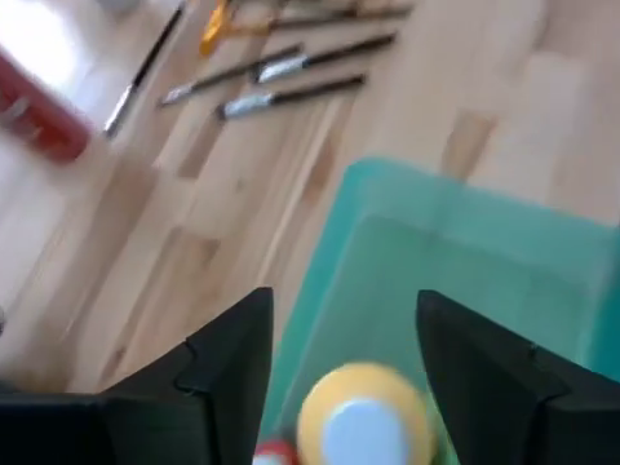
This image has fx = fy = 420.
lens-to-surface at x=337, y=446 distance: 12.8 centimeters
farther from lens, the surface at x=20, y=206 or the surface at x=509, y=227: the surface at x=20, y=206
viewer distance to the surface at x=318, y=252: 31.9 centimeters
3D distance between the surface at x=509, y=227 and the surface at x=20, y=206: 40.7 centimeters
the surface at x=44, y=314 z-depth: 32.9 centimeters
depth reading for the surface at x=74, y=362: 31.5 centimeters
